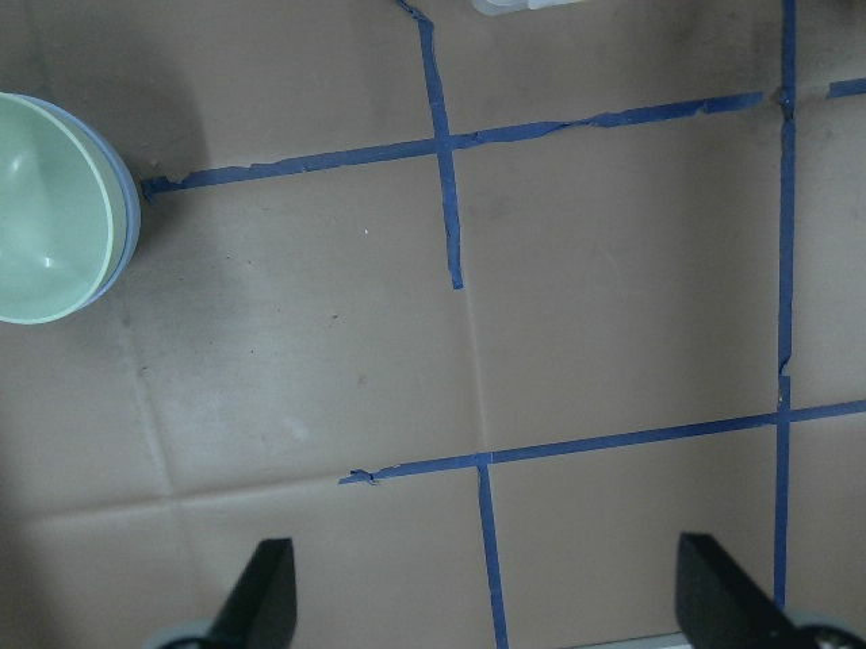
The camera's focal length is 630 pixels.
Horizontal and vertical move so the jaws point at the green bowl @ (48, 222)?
left by 27.7cm, then up by 10.3cm
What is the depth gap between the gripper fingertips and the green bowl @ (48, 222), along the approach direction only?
approx. 27.6cm
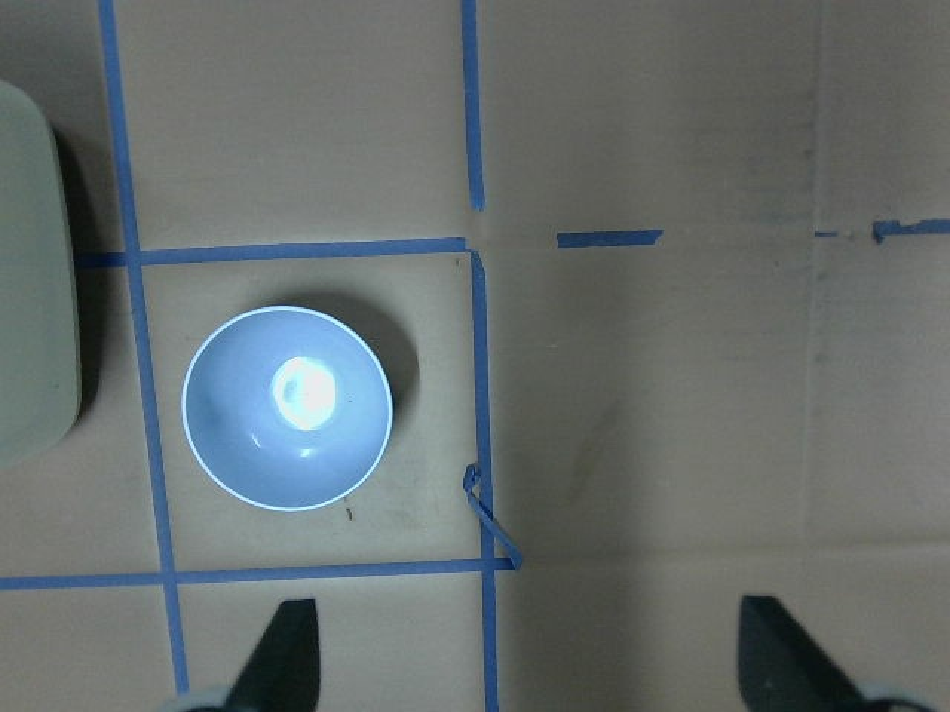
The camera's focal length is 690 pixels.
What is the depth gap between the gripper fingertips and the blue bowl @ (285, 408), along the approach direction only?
approx. 33.7cm
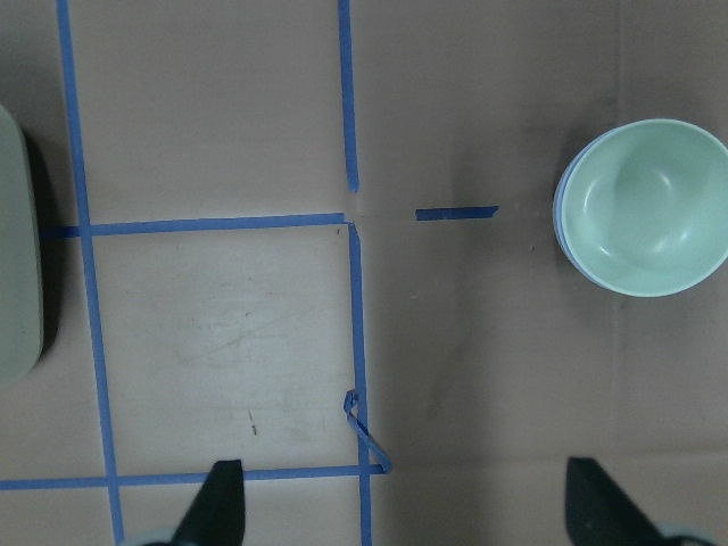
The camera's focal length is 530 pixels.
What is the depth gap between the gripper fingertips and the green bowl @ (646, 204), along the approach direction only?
approx. 31.2cm
